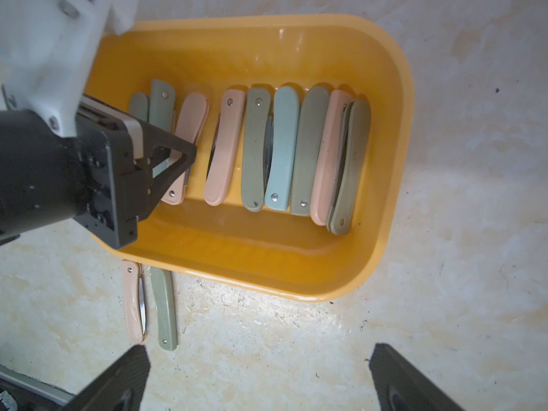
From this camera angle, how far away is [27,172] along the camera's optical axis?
9.2 centimetres

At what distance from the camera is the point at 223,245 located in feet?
0.71

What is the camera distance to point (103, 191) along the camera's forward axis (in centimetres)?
11.5

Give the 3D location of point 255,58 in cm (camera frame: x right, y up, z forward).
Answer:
(-1.5, 10.3, 17.6)

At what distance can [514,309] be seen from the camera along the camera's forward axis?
192 mm

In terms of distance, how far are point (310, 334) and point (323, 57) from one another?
0.739 ft

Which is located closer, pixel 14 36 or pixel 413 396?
pixel 413 396

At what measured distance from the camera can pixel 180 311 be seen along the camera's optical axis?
0.26m

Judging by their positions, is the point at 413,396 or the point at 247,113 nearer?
the point at 413,396

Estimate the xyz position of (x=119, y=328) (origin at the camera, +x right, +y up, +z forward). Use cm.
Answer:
(-19.8, -14.7, 28.0)

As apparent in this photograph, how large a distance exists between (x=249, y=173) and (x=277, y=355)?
179mm

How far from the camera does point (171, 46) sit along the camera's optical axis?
0.17 metres

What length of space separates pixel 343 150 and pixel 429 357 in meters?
0.19

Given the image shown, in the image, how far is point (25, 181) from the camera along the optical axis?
0.300 ft

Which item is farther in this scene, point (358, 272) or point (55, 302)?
point (55, 302)

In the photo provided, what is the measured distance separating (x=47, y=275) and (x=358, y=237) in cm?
39.8

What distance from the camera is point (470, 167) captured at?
18.6cm
